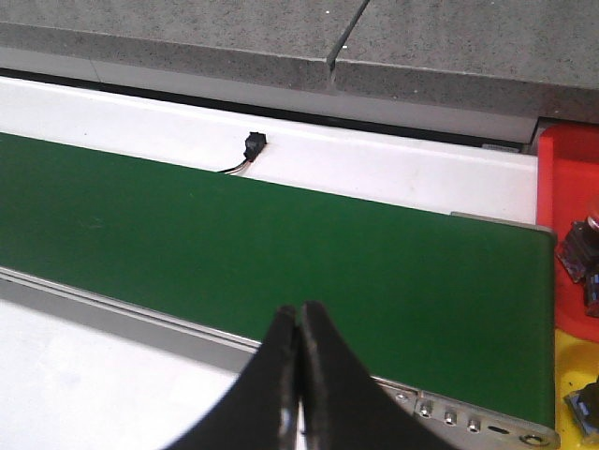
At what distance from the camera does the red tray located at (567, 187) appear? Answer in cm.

That's 47.2 centimetres.

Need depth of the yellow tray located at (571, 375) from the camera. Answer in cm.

It's roughly 34.6 centimetres from the lens.

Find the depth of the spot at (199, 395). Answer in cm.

About 36.7 centimetres from the camera.

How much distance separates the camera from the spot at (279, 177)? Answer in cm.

It's 52.6 centimetres away.

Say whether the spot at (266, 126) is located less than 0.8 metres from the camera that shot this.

yep

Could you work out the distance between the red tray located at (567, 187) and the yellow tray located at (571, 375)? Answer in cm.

Just about 20.7 centimetres.

